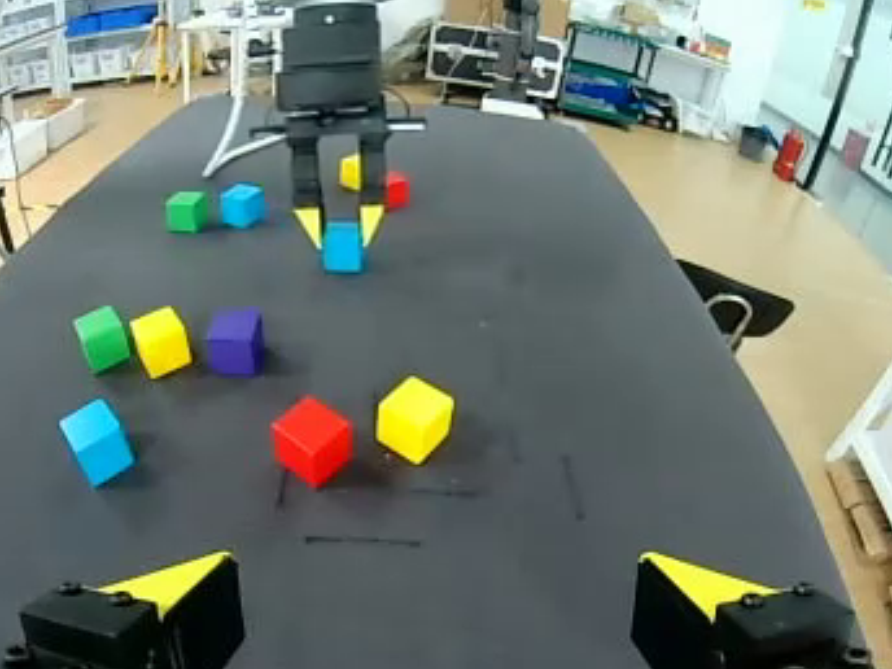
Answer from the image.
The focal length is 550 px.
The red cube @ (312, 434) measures 4.3 centimetres across.
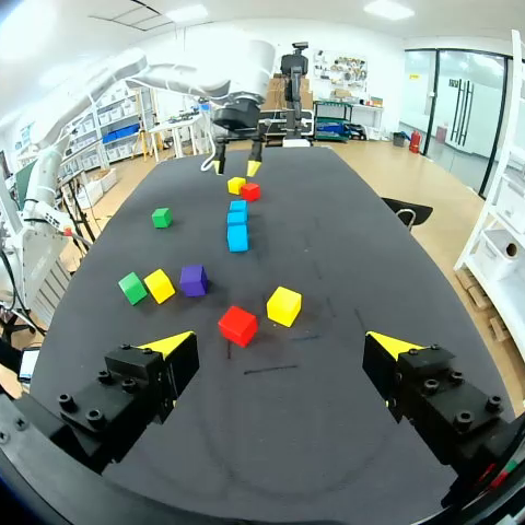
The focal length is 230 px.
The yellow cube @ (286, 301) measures 3.6 centimetres across.
